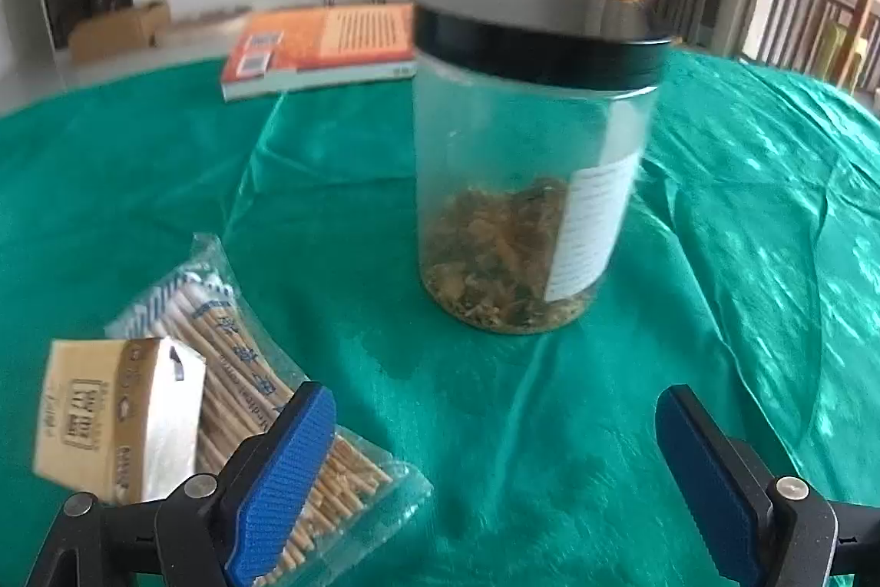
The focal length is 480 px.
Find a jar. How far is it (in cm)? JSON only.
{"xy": [534, 94], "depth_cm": 11.7}
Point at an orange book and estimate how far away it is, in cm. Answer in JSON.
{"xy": [329, 45], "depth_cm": 34.0}
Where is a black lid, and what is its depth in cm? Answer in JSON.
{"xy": [529, 31], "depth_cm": 10.4}
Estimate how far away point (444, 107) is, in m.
0.13
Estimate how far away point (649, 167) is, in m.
0.28
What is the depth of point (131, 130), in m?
0.28
